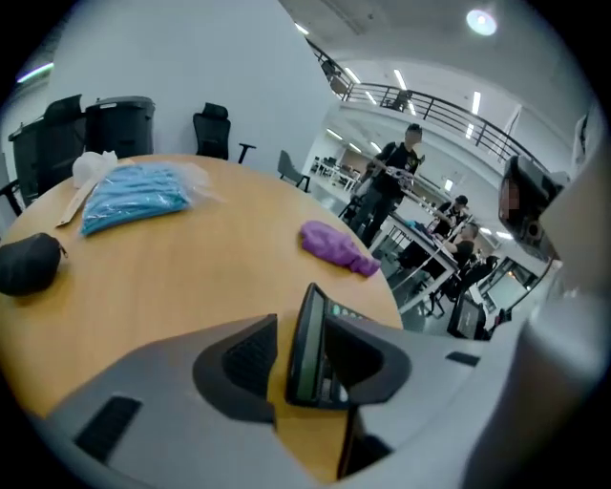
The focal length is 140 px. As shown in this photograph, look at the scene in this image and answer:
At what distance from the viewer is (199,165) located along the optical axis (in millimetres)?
414

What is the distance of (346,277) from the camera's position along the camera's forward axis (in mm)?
256

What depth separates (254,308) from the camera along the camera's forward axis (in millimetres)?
150

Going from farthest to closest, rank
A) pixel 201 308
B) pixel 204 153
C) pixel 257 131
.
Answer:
pixel 257 131 > pixel 204 153 > pixel 201 308

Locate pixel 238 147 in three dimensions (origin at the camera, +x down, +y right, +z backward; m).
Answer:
(-1.331, -0.896, -1.675)

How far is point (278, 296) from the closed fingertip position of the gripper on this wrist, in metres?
0.077

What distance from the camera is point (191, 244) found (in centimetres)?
17.6

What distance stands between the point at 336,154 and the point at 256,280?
20.344 feet

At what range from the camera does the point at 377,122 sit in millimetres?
2823

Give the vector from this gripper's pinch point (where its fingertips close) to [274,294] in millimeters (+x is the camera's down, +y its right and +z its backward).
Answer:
(11, -44, -65)

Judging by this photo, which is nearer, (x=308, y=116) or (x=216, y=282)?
(x=216, y=282)

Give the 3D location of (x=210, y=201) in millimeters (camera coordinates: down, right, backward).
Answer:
(-93, -201, -275)

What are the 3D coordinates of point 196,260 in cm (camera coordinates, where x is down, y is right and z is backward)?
(2.2, -14.0, -16.3)

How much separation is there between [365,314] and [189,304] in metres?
0.235

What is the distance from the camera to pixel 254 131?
5.409 ft

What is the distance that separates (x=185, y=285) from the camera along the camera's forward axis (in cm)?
13.4

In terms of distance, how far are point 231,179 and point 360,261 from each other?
1.456 ft

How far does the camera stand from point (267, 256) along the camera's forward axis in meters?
0.222

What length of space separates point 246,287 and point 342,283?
0.156 m

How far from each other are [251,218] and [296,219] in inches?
4.59

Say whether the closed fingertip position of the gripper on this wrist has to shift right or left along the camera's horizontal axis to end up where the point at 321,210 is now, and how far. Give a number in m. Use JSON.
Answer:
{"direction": "right", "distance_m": 0.055}

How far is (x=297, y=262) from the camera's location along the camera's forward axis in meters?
0.238

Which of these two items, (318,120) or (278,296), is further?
(318,120)

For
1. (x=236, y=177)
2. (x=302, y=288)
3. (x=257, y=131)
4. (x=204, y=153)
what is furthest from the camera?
(x=257, y=131)

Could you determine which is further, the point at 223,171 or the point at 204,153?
the point at 204,153
